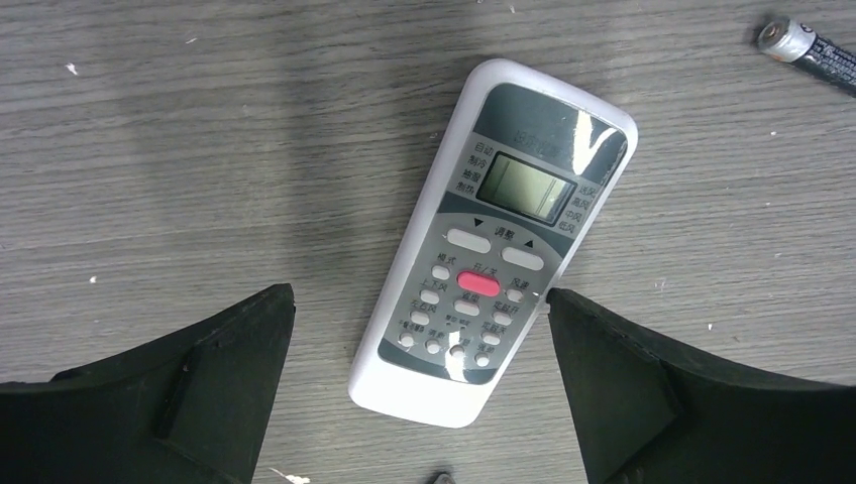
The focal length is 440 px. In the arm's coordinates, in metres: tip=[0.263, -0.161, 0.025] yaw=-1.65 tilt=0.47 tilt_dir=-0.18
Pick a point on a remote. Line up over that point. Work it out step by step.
Remote: pixel (539, 141)
Where the gripper would land: (418, 296)
Error right in the image ~ 0.035 m
Error up in the image ~ 0.054 m
Image right, in the arm's axes = (cos(yaw), sin(yaw)) = (cos(-1.65), sin(-1.65)) = (-0.079, -0.997)
Image up, in the arm's axes = (-sin(yaw), cos(yaw)) = (0.997, -0.079)
Move = error right * image right + error up * image up = 0.035 * (-0.079, -0.997) + 0.054 * (0.997, -0.079) = (0.051, -0.039) m
New position = tip + move = (0.263, -0.161) + (0.051, -0.039) = (0.314, -0.200) m
Distance to move = sqrt(0.051**2 + (-0.039)**2) = 0.064 m
Lined up to begin with (within 0.02 m)? 0.064 >= 0.02, so no
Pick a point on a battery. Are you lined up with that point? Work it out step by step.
Battery: pixel (791, 42)
Where the gripper would land: (418, 296)
Error right in the image ~ 0.106 m
Error up in the image ~ 0.081 m
Image right, in the arm's axes = (cos(yaw), sin(yaw)) = (cos(-1.65), sin(-1.65)) = (-0.079, -0.997)
Image up, in the arm's axes = (-sin(yaw), cos(yaw)) = (0.997, -0.079)
Move = error right * image right + error up * image up = 0.106 * (-0.079, -0.997) + 0.081 * (0.997, -0.079) = (0.072, -0.112) m
New position = tip + move = (0.263, -0.161) + (0.072, -0.112) = (0.335, -0.273) m
Distance to move = sqrt(0.072**2 + (-0.112)**2) = 0.133 m
Lined up (within 0.02 m)? 0.133 >= 0.02, so no
